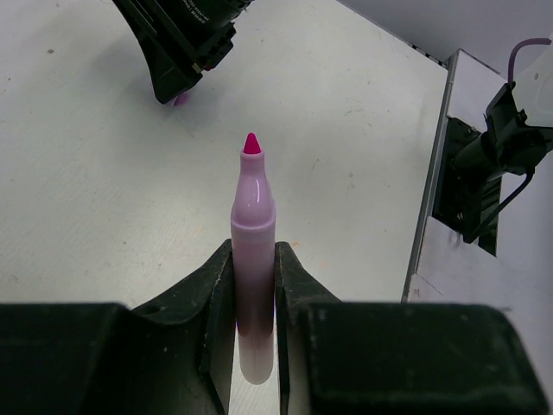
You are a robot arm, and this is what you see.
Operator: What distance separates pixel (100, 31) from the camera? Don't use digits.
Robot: Four hundred four millimetres
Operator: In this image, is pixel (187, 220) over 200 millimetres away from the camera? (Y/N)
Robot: Y
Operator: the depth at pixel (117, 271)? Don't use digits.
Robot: Three hundred six millimetres
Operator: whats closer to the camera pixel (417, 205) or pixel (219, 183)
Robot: Pixel (219, 183)
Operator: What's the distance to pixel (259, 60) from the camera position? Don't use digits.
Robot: Four hundred sixty-nine millimetres
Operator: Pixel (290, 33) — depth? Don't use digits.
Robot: Five hundred thirteen millimetres
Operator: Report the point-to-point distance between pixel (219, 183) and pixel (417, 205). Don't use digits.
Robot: Two hundred seventy millimetres
